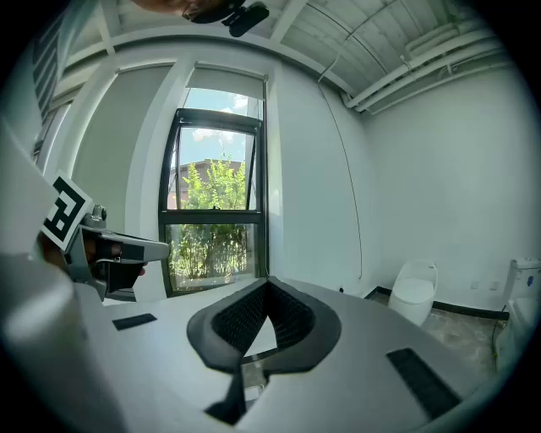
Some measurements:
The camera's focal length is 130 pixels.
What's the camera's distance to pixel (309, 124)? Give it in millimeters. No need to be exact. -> 896 mm
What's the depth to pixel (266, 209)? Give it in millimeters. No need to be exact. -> 949 mm
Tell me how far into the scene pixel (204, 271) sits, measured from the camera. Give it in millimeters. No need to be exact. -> 912 mm
